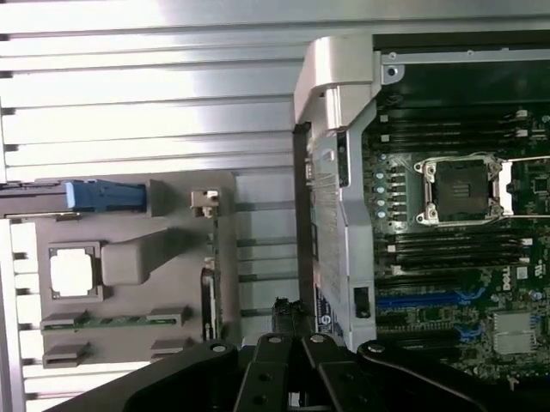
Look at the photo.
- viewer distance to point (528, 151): 36.6 cm
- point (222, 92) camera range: 37.1 cm
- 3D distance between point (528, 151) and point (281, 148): 27.0 cm
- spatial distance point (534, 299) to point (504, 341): 5.7 cm
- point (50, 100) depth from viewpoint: 36.8 cm
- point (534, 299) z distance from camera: 37.0 cm
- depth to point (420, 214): 36.4 cm
